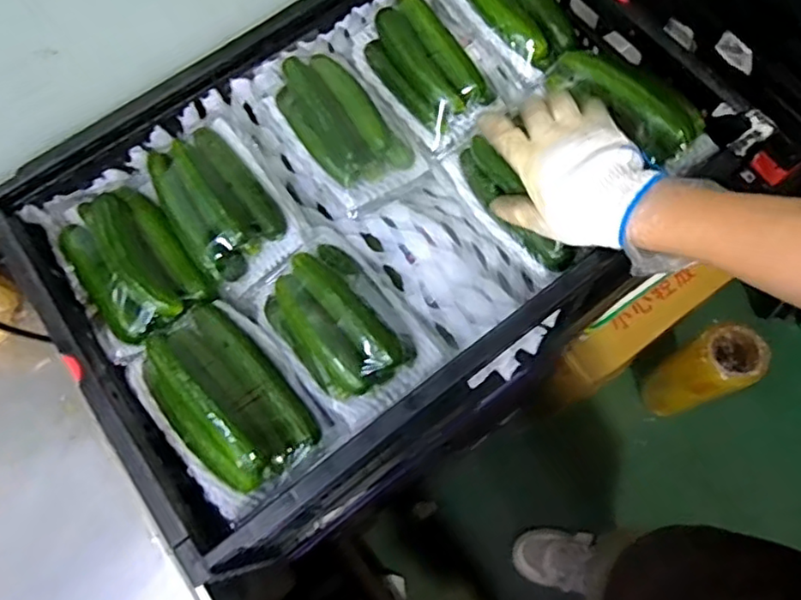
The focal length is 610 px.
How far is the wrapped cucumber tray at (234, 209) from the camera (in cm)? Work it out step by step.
Edges: (174, 138), (267, 274)
Real size ≈ 15.6 cm
Size in pixels = √((267 − 174)² + (274 − 138)²) = 165 px
Depth = focal length × real size ÷ size in pixels = 610 × 15.6 ÷ 165 = 57.7 cm
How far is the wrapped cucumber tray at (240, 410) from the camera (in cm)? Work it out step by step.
Edges: (167, 326), (281, 485)
Real size ≈ 16.1 cm
Size in pixels = √((281 − 167)² + (485 − 326)²) = 196 px
Depth = focal length × real size ÷ size in pixels = 610 × 16.1 ÷ 196 = 50.1 cm
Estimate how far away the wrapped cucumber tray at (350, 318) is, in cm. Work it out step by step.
Edges: (280, 266), (403, 397)
Real size ≈ 15.4 cm
Size in pixels = √((403 − 280)² + (397 − 266)²) = 180 px
Depth = focal length × real size ÷ size in pixels = 610 × 15.4 ÷ 180 = 52.2 cm
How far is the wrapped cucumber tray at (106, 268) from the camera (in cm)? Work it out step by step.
Edges: (28, 205), (127, 361)
Real size ≈ 16.8 cm
Size in pixels = √((127 − 28)² + (361 − 205)²) = 185 px
Depth = focal length × real size ÷ size in pixels = 610 × 16.8 ÷ 185 = 55.4 cm
